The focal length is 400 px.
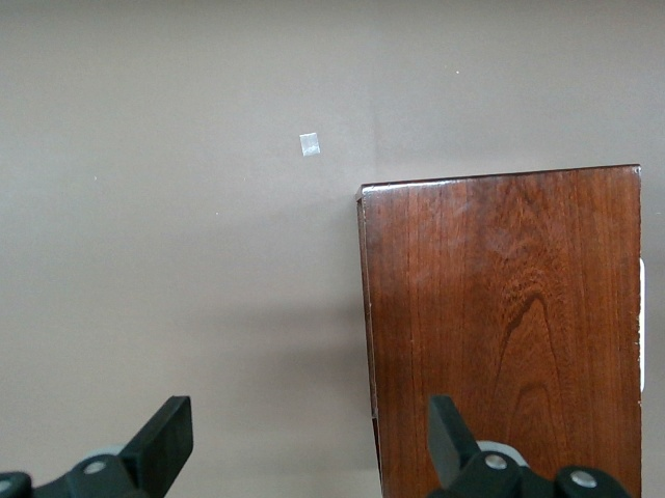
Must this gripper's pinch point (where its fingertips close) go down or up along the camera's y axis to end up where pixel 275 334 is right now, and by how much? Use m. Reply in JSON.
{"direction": "down", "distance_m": 0.058}

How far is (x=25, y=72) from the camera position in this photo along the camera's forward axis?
562mm

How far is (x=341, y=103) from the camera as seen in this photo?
22.13 inches

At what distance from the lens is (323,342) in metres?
0.600

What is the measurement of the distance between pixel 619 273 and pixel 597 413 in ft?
0.452

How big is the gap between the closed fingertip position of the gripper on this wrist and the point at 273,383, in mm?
470

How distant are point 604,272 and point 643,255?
287mm

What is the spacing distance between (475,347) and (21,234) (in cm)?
64.1

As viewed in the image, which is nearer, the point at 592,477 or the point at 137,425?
the point at 592,477

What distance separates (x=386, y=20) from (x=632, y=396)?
534 millimetres

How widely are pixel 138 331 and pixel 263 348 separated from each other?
189 mm

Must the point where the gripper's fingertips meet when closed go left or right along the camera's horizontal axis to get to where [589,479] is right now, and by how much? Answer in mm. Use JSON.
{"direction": "right", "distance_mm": 69}

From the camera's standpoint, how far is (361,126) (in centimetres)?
56.5

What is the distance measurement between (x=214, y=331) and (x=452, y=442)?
0.533 metres

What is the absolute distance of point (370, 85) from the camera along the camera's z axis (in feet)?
1.834

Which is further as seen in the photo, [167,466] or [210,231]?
[210,231]

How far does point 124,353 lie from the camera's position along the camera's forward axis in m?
0.606

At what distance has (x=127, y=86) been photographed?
563mm

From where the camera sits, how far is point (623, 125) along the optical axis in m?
0.561

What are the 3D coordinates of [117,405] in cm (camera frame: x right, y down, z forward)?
(-33.5, 23.4, 61.5)

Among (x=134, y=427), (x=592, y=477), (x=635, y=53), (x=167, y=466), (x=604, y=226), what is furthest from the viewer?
(x=134, y=427)

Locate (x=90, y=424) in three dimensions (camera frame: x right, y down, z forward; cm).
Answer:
(-38.0, 26.6, 61.9)

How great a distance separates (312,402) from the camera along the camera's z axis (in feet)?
2.000

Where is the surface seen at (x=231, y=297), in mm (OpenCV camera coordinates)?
(-154, 65, 594)

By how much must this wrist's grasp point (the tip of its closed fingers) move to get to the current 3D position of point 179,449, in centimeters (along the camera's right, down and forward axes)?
(-4.4, 0.6, -2.5)

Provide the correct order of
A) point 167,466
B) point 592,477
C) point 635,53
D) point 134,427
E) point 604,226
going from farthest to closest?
point 134,427, point 635,53, point 604,226, point 167,466, point 592,477
